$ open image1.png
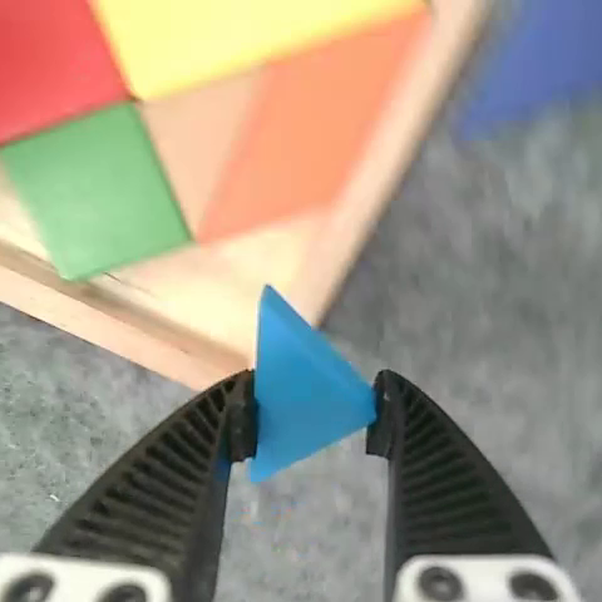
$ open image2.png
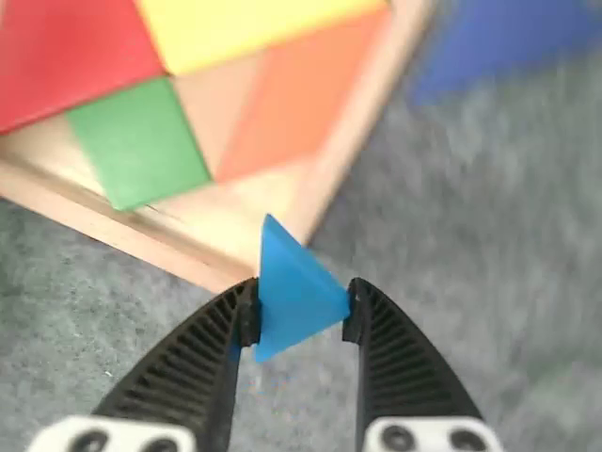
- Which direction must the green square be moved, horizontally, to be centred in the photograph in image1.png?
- right
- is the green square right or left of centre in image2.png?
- left
